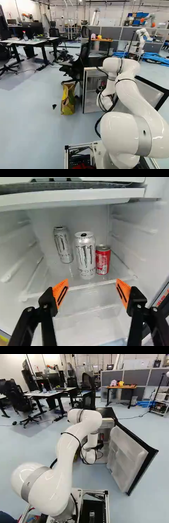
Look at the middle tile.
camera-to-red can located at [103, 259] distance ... 28.2 cm.
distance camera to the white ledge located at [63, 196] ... 15.8 cm.
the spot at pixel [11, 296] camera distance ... 23.7 cm.
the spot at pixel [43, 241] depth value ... 44.3 cm.
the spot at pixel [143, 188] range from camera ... 16.2 cm.
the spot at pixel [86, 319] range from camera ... 51.5 cm.
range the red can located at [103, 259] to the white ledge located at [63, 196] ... 19.4 cm.
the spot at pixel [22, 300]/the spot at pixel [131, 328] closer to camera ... The spot at pixel [131, 328].
